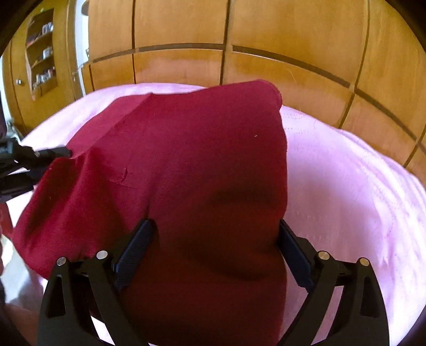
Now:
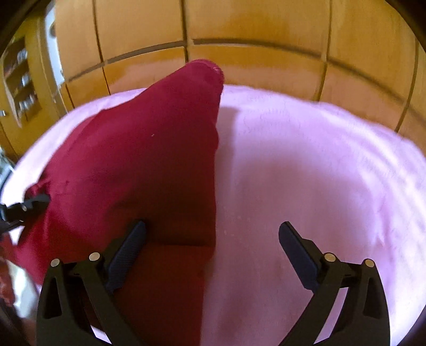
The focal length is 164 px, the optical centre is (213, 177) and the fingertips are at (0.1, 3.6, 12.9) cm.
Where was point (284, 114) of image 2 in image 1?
[314, 137]
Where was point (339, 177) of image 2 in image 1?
[360, 204]
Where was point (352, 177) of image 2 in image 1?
[369, 205]
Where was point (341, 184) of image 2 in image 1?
[360, 210]
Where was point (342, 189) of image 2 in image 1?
[361, 215]
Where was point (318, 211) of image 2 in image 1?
[342, 234]
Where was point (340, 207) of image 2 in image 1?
[359, 231]
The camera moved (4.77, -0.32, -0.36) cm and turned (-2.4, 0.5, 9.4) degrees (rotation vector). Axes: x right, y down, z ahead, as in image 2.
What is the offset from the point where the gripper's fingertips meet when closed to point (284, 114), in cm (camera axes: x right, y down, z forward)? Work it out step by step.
In image 1: (314, 137)
Lens distortion: too large to triangulate
Depth by eye ≈ 29.0 cm
Right of the camera ≈ 14.3 cm
Down from the camera ≈ -12.5 cm
Offset = (right, down, depth) − fingertips = (14.3, -12.5, 29.0) − (0.1, 3.6, 12.9) = (14.2, -16.1, 16.1) cm
Would the fingertips close on that exact spot? no
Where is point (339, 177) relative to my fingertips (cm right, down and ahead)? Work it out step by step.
In image 1: (360, 204)
Lens distortion: too large to triangulate
Depth by eye ≈ 17.0 cm
Right of the camera ≈ 16.9 cm
Down from the camera ≈ 0.1 cm
Offset = (right, down, depth) − fingertips = (16.9, 0.1, 17.0) − (0.1, 3.6, 12.9) = (16.8, -3.5, 4.1) cm
Would the fingertips close on that exact spot? no
